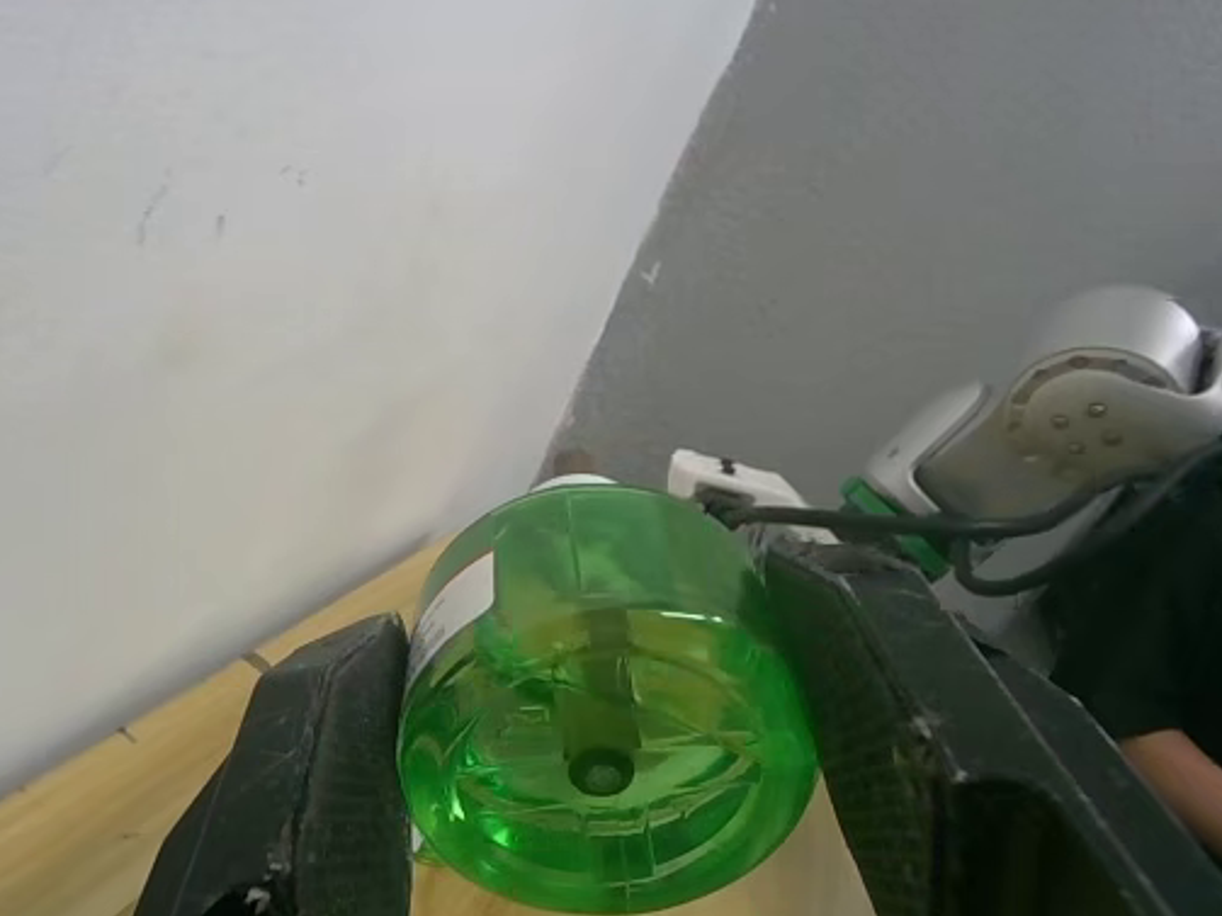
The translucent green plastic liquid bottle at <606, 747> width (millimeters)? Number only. 38
